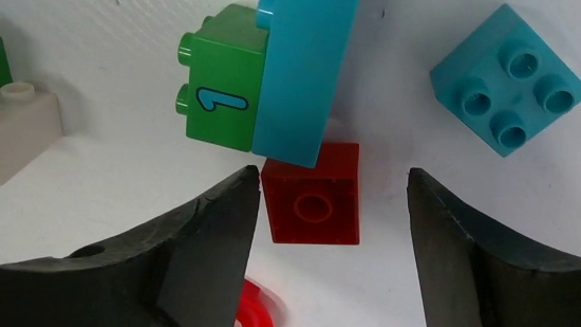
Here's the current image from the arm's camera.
If the picture were mirrored horizontally, on which side of the teal square brick seen at (x=508, y=93) would the small red brick seen at (x=312, y=209) show up, left or right?
A. left
B. right
Answer: B
Scanning this image right to left, as in Arabic, would you reach the teal square brick seen at (x=508, y=93) before or after the centre?
A. before
B. after
Answer: A
In the camera's view, should the gripper head right or left to get from the small red brick seen at (x=312, y=209) to the white brick seen at (x=22, y=122)?
A. right
B. left
Answer: B
Which direction, right or left, should a viewer glance to move from the white brick seen at (x=22, y=122) over to the long teal brick seen at (x=314, y=32) in this picture?
A. right
B. left
Answer: A
If a scanner read this picture from top to bottom, which of the teal square brick seen at (x=508, y=93) or the small red brick seen at (x=312, y=209) would get scanned last?
A. the small red brick
B. the teal square brick
Answer: A
If this photo were turned upside down, which would then appear lower in it: the small red brick seen at (x=312, y=209) or the white brick seen at (x=22, y=122)?
A. the small red brick
B. the white brick
Answer: B
